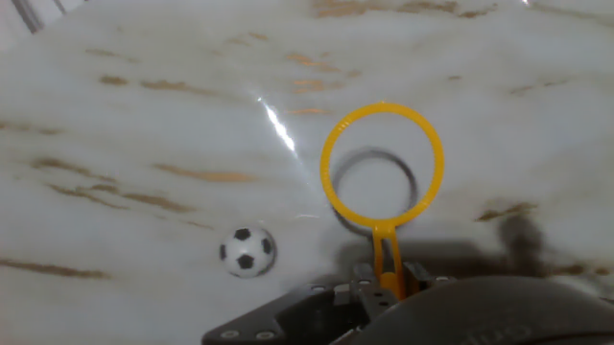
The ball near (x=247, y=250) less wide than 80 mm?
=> yes
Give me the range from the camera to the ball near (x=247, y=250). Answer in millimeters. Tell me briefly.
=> Along the camera's viewing axis, the ball near (x=247, y=250) is 273 mm out.
